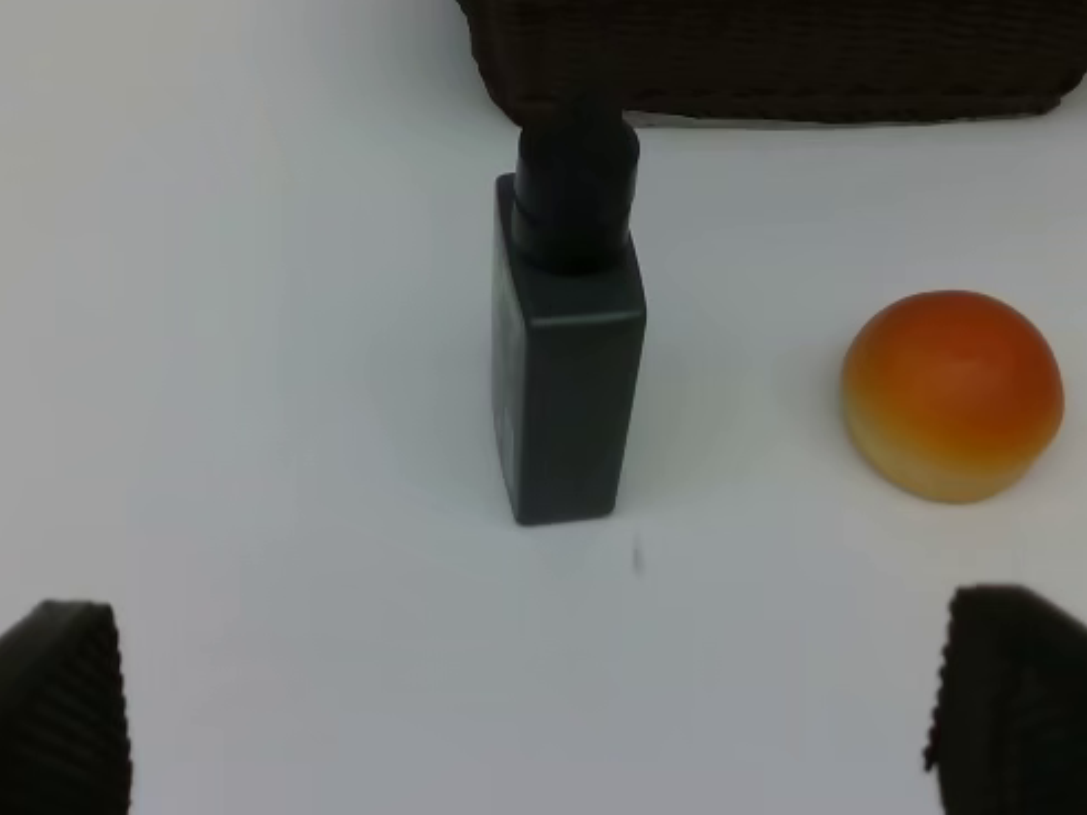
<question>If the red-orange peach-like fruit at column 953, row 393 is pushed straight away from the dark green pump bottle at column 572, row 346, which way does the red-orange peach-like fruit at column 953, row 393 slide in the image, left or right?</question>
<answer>Right.</answer>
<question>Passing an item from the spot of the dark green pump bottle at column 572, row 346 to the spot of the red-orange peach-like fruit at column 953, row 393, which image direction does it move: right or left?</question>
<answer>Right.</answer>
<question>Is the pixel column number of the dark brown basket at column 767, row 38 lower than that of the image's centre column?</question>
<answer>No.</answer>
